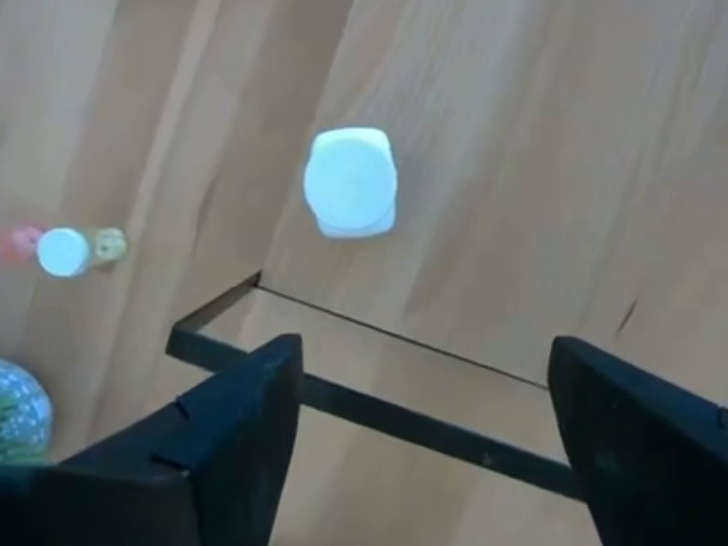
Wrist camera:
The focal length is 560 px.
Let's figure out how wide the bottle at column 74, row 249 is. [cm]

2.4 cm.

